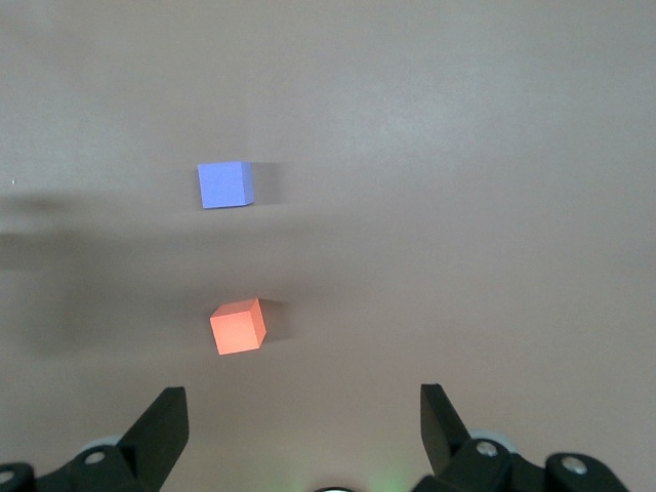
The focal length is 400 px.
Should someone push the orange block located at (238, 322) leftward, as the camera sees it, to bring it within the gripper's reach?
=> no
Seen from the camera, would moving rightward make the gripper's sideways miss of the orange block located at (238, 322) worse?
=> yes
